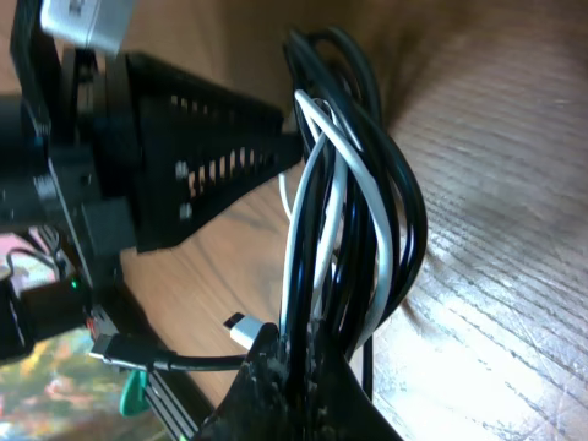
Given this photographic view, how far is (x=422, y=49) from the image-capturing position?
0.532ft

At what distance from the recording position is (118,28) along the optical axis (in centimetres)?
12.7

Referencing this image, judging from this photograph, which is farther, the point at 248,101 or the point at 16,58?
the point at 248,101

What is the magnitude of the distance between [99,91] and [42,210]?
0.166 feet

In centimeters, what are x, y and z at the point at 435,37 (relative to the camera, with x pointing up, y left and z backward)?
(7.3, -5.6, -15.7)

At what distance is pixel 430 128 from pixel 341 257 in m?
0.090

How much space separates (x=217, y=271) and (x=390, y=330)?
5.79 inches

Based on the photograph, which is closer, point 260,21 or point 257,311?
point 260,21

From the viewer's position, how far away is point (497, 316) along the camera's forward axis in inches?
6.41

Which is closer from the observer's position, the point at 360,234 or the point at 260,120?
the point at 360,234

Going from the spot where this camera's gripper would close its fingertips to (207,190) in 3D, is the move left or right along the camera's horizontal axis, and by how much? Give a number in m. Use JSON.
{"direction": "left", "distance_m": 0.035}

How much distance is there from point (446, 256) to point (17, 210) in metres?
0.173

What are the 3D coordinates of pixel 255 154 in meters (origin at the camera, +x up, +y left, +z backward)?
(0.029, 0.017, -0.177)

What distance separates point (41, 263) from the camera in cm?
51.8

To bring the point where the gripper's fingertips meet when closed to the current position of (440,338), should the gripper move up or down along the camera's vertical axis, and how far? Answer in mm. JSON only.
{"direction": "down", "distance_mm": 20}

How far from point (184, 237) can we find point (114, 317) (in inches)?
11.71

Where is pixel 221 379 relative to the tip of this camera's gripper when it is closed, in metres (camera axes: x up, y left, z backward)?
(-0.102, 0.061, -0.246)

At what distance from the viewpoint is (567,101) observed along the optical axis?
0.133m

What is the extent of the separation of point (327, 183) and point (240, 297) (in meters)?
0.199

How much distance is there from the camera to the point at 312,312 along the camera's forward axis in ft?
0.308

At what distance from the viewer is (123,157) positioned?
14.1 cm

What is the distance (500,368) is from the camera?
16.6cm

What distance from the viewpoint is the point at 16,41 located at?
120 mm

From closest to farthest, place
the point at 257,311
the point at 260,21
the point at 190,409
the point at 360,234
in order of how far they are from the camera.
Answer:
the point at 360,234 → the point at 260,21 → the point at 257,311 → the point at 190,409

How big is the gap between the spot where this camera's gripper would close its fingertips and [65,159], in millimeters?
95

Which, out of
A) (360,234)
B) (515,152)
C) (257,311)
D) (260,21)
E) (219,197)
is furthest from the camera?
(257,311)

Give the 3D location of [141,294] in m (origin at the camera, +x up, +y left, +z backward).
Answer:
(-0.078, 0.160, -0.414)
